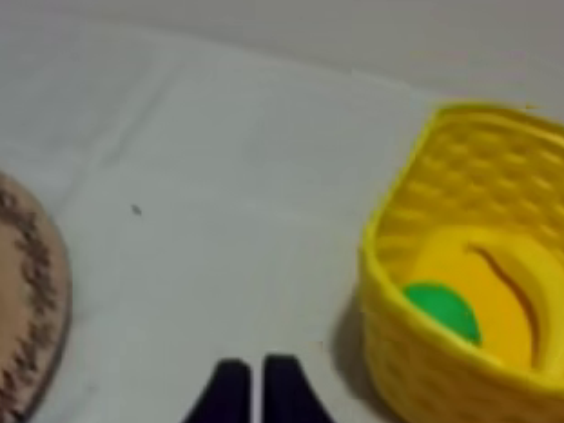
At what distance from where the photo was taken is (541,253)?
49.8cm

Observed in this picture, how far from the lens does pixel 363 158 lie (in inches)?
22.70

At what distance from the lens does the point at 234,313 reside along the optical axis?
454mm

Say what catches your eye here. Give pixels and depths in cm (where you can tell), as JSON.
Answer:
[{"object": "green fruit", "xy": [439, 313]}, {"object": "basket", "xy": [492, 396], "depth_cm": 33.2}, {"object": "banana", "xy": [555, 304], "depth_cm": 46.4}]

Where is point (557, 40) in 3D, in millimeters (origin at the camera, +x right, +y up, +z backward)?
(252, 157, -600)

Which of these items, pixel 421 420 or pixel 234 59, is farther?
pixel 234 59

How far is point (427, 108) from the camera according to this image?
64.3 centimetres

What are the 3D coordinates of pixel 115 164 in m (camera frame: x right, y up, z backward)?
(-0.130, 0.037, -0.541)

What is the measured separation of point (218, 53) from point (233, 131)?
0.395ft

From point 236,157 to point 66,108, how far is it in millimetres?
158

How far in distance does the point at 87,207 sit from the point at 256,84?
0.208 m

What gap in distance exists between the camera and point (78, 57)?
2.098ft

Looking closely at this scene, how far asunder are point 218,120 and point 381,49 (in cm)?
17.7

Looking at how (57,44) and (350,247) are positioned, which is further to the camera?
(57,44)

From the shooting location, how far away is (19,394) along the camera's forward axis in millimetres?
381

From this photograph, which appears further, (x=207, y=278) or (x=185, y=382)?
(x=207, y=278)

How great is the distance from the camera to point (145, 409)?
395mm

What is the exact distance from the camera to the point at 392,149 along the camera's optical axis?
0.589 m
